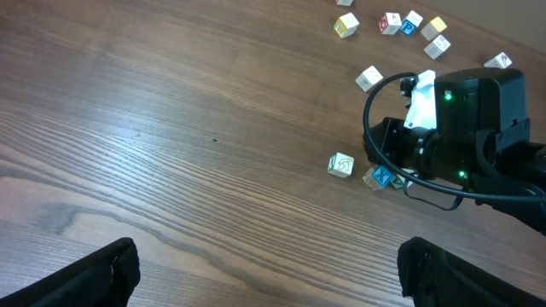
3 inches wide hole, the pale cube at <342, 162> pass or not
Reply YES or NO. YES
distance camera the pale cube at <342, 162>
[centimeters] I'd estimate 44.1 centimeters.
